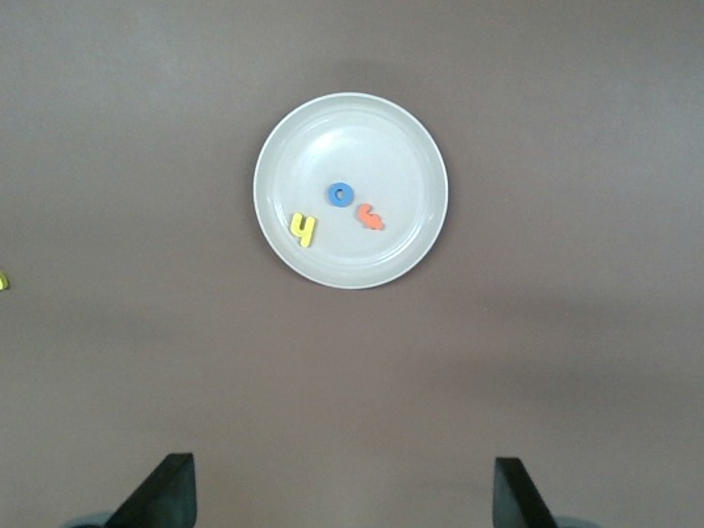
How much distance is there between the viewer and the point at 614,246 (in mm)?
540

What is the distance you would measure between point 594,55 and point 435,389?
0.40m

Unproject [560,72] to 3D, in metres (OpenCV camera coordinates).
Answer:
(0.213, -0.195, 0.511)

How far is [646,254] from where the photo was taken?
1.768ft

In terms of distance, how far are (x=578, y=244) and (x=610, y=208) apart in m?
0.05

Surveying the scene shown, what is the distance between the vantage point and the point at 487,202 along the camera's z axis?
540mm

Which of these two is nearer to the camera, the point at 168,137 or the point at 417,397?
the point at 168,137

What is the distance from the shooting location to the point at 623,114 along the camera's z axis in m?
0.52

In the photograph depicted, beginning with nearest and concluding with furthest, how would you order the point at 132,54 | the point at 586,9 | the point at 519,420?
the point at 586,9, the point at 132,54, the point at 519,420

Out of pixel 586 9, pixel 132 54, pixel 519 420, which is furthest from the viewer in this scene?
pixel 519 420

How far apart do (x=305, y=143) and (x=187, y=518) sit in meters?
0.44

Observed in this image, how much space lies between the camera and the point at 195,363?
597mm

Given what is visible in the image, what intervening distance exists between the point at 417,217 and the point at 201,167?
0.23 m

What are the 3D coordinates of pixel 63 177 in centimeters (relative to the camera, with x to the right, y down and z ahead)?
(-30.8, -9.1, 56.3)

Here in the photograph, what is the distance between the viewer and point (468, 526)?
2.019ft

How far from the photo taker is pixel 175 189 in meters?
0.56

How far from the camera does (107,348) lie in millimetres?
600

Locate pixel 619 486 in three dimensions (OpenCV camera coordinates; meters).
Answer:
(0.328, 0.273, 0.590)

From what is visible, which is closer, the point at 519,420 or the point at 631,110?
the point at 631,110

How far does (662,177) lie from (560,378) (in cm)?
24.7

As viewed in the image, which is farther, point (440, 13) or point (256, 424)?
point (256, 424)

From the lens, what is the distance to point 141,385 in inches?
23.87

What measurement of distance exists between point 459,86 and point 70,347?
52.4 cm
